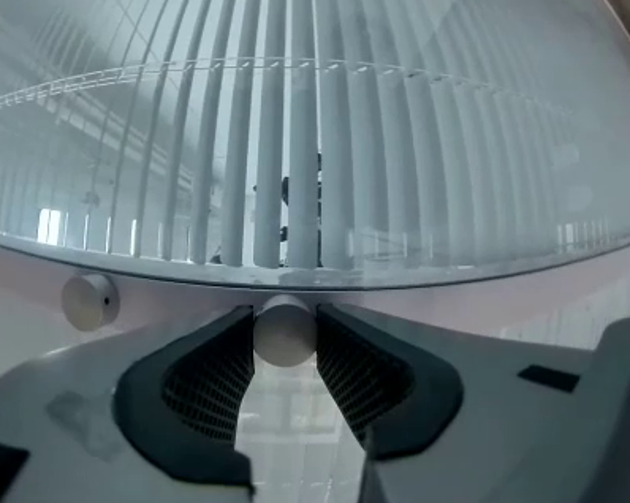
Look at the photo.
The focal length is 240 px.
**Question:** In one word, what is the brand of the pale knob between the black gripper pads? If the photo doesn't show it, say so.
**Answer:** I can't tell the knob's brand from this photo.

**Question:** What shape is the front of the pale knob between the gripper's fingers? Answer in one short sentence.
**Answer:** The front of the knob is round.

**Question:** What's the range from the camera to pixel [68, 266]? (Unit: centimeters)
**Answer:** 10.7 cm

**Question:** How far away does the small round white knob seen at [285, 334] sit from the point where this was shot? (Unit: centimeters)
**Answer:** 11.4 cm

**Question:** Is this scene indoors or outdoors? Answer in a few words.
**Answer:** Indoors.

